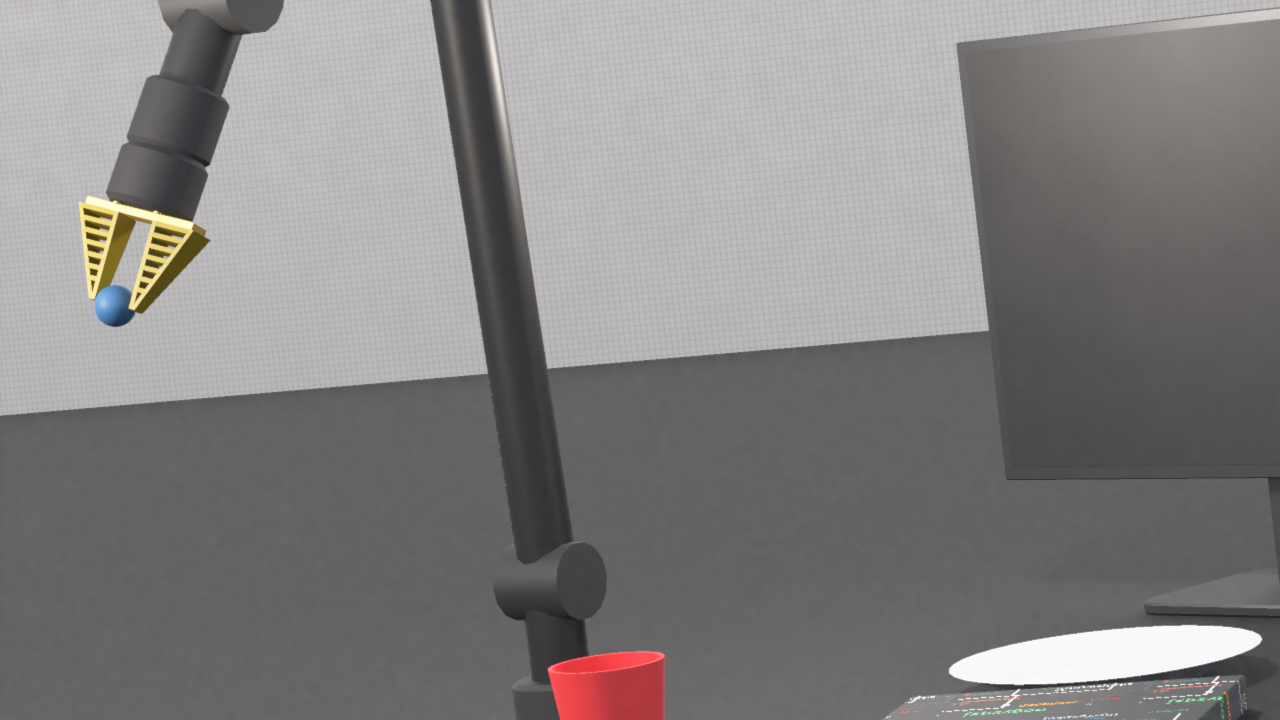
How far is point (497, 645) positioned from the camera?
375.8 centimetres

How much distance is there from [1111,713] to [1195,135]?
2.391 ft

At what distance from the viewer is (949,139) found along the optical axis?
6.560 meters

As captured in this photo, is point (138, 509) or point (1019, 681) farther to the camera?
point (138, 509)

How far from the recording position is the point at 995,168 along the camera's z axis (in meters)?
3.635

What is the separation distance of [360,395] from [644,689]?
394.4cm

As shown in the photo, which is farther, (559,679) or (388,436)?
(388,436)

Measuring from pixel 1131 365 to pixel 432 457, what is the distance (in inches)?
84.72

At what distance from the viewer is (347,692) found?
11.759 feet

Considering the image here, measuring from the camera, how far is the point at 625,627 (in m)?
3.774

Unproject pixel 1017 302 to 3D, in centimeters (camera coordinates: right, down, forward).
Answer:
(32.1, -4.9, 363.8)

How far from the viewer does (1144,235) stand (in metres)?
3.526

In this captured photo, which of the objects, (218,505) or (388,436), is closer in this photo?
(218,505)

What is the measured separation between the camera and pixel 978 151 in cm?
364.6

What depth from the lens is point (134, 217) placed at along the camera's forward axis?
2956 millimetres

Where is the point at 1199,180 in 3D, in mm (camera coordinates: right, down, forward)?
(455, -146, 3476)

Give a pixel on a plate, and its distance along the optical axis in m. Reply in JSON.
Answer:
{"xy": [1107, 657], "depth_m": 3.242}

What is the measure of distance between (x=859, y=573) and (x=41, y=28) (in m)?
3.543
